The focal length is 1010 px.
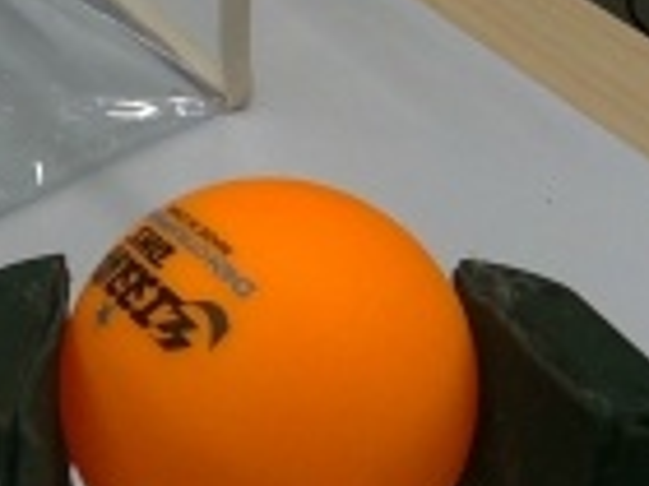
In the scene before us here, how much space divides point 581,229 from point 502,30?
141mm

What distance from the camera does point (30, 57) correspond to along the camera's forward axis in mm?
365

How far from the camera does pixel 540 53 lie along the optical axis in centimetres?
45.6

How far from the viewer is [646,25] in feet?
5.340

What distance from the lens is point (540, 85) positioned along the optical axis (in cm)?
40.6

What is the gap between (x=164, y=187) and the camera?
0.333 m

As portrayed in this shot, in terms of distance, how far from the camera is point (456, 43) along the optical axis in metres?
0.416

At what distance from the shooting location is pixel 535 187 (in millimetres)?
366

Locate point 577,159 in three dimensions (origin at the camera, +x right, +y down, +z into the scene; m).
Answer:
(0.089, -0.029, 0.379)

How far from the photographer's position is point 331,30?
409 millimetres

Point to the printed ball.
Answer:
[266,391]

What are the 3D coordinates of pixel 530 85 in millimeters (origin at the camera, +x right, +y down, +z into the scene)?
(77, -60, 405)
